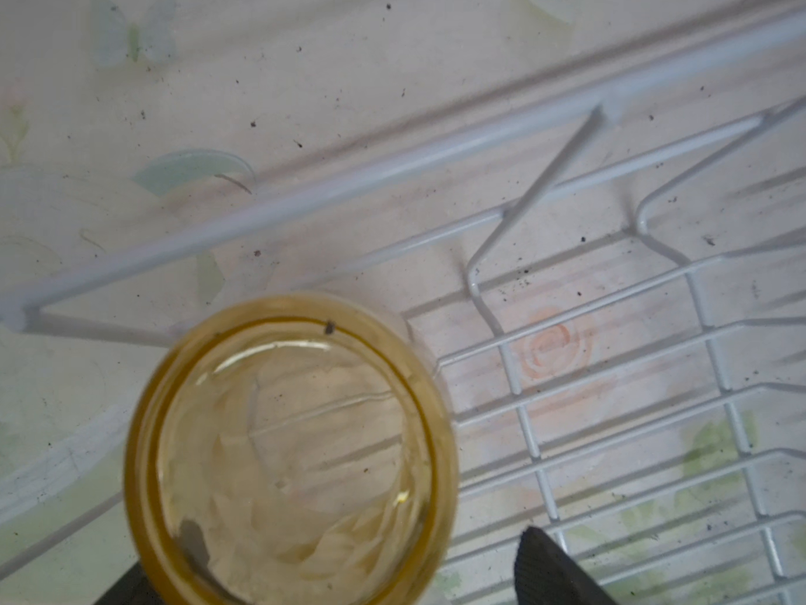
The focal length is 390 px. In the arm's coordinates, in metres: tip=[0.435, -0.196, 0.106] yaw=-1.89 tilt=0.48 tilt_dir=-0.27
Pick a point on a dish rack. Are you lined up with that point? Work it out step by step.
Dish rack: at (718, 468)
Spot straight below the gripper: (352, 558)
Offset right in the image ≈ 0.169 m
Offset up in the image ≈ -0.010 m (as if seen from straight overhead; perspective puts the point's pixel above the landing spot)
Image right, in the arm's axes = (cos(yaw), sin(yaw)) = (cos(-1.89), sin(-1.89)) = (-0.314, -0.949)
Image up, in the arm's axes = (-sin(yaw), cos(yaw)) = (0.949, -0.314)
Move = offset right · image right + offset up · image up = 0.169 · (-0.314, -0.949) + (-0.010) · (0.949, -0.314) = (-0.063, -0.157) m
Target = tip + move = (0.435, -0.196) + (-0.063, -0.157) = (0.372, -0.353) m
Distance to move = √((-0.063)² + (-0.157)²) = 0.169 m
Lined up (within 0.02 m)? 0.169 ≥ 0.02, so no
